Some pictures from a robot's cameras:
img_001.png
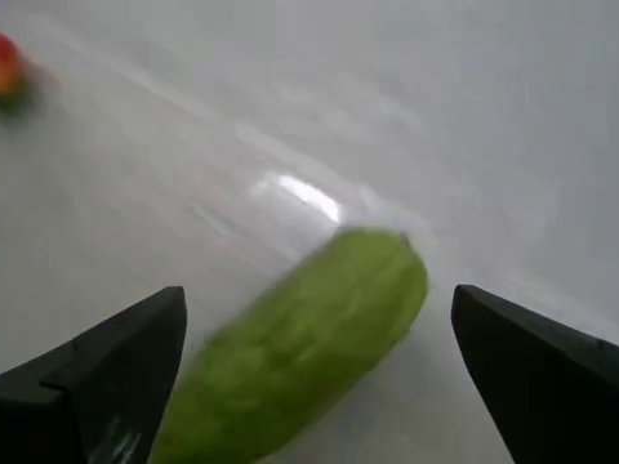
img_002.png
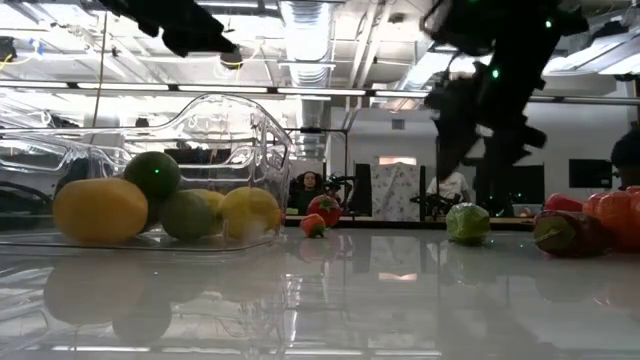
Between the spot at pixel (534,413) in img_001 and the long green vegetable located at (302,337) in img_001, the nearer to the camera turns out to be the spot at pixel (534,413) in img_001.
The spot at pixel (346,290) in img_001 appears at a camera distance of 13.8cm.
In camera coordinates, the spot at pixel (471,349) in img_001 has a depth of 9.9cm.
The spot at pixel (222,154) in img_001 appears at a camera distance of 19.1cm.
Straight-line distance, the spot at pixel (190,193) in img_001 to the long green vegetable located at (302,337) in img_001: 9.1cm.
